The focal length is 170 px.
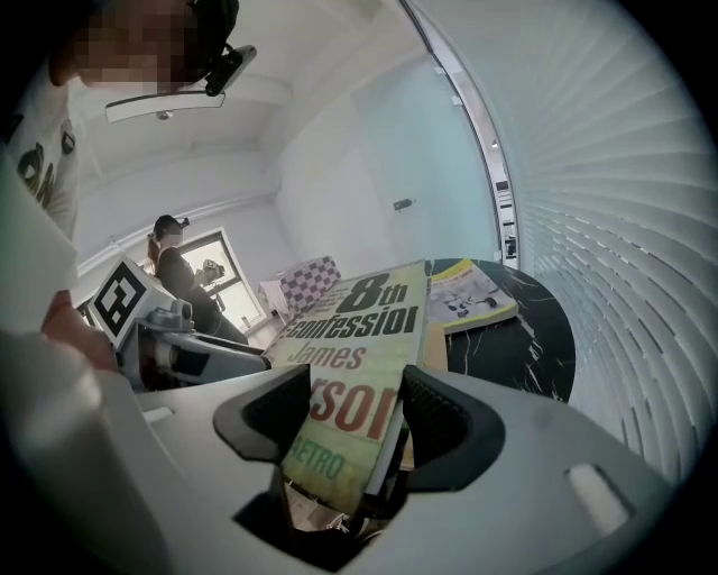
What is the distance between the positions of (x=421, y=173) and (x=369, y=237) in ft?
2.971

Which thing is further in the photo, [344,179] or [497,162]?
[344,179]

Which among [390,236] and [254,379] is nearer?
[254,379]

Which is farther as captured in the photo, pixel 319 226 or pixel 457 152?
pixel 319 226

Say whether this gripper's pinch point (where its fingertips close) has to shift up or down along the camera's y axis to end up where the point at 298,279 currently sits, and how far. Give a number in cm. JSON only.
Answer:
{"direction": "up", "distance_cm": 9.3}

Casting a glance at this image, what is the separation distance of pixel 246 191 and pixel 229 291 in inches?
63.67

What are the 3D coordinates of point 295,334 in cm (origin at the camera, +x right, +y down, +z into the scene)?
(-5.7, 4.6, 14.5)

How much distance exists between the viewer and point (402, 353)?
10.0cm

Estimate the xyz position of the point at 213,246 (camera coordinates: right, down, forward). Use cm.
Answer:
(-217.8, -55.5, 206.4)

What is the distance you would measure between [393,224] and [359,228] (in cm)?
44.2

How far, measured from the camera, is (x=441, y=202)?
4.658 feet

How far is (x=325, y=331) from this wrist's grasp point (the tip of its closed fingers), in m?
0.035

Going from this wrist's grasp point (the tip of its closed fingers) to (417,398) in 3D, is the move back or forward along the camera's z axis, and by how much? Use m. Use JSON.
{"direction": "back", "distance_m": 0.037}

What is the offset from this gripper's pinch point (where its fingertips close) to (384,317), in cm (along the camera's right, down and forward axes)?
(2.6, -2.8, 1.8)

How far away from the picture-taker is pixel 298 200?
2.348 meters

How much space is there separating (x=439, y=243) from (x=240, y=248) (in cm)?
273.7

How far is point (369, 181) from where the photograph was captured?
1.688 metres

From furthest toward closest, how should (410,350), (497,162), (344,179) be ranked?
(344,179) > (497,162) > (410,350)

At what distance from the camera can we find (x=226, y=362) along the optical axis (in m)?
0.107

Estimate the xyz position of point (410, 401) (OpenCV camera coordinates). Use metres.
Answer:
(0.027, 0.061, 0.075)

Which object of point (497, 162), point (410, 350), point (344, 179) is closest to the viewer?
point (410, 350)

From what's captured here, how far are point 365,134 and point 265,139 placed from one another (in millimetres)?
2035

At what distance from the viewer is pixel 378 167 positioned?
156.9 centimetres

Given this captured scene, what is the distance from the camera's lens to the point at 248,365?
115 mm

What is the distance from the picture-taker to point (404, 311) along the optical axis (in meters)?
0.125

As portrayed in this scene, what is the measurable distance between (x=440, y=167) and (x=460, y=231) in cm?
62.7

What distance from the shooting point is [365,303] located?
14.1cm
